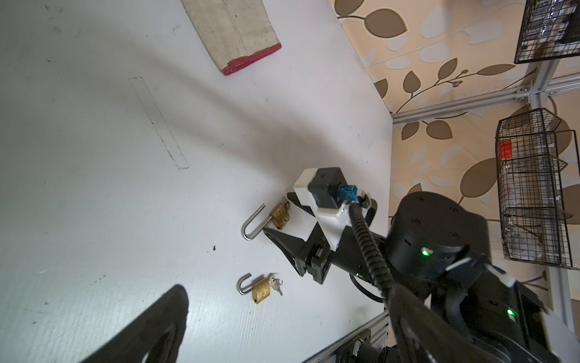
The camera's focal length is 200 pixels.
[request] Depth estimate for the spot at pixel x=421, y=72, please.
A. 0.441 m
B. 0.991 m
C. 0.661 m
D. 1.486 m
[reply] C
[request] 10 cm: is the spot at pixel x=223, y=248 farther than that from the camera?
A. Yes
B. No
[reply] A
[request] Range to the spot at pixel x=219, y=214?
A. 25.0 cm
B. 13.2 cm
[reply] A
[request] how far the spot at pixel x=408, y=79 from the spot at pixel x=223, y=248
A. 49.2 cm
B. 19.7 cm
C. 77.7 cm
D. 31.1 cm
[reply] C
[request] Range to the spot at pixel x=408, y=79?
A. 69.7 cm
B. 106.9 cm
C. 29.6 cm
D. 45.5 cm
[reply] A
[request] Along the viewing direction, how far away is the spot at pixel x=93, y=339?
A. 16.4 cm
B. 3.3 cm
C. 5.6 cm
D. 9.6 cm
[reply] A
